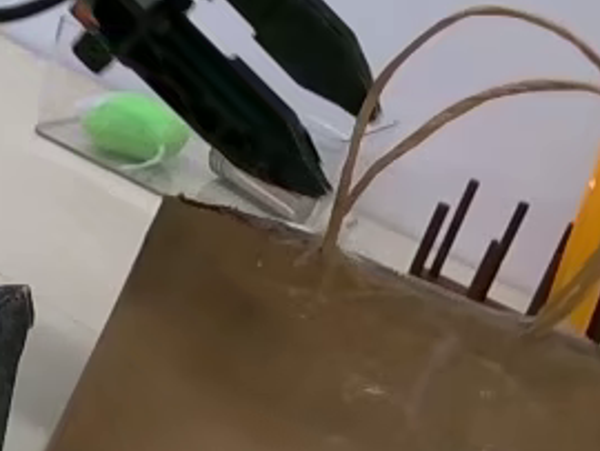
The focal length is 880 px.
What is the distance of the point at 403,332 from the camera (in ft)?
0.966

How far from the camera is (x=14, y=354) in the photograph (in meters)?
0.096

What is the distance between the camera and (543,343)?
0.292 metres

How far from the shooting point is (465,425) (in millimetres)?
293

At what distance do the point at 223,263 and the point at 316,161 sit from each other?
5.0 cm

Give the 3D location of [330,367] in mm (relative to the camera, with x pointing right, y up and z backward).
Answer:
(10, -48, -295)

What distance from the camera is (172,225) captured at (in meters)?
0.299

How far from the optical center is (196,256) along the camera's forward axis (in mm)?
298

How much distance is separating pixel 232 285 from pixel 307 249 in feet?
0.093

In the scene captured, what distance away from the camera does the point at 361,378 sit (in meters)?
0.294

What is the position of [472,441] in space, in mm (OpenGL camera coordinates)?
(56, -71, -293)

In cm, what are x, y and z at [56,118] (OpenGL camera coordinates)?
(-19.0, 8.3, -67.2)

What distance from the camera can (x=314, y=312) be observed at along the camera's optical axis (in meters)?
0.297

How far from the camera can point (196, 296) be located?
29.7 centimetres
